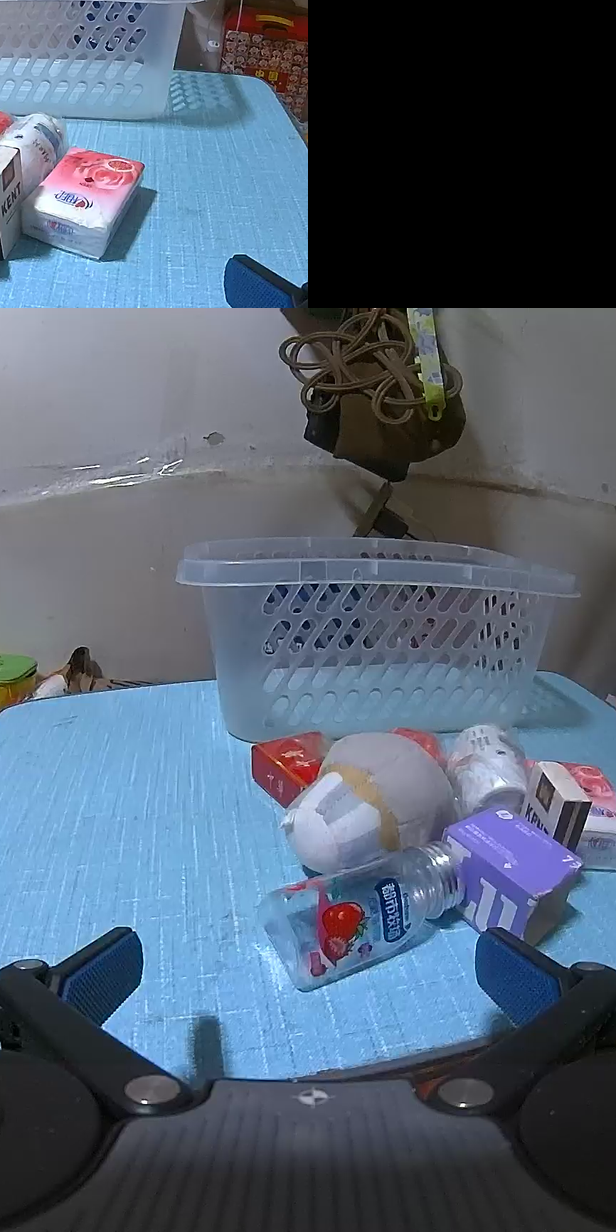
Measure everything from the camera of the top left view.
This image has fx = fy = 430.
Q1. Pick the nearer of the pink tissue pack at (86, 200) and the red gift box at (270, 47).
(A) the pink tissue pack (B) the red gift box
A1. (A)

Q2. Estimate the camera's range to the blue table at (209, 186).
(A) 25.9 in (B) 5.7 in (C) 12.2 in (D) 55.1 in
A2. (C)

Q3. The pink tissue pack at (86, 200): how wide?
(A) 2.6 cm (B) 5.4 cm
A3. (B)

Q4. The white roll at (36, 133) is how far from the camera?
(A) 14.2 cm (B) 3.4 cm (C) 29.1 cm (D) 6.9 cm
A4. (C)

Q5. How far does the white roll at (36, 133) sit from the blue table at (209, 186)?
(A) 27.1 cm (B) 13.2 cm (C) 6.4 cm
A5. (B)

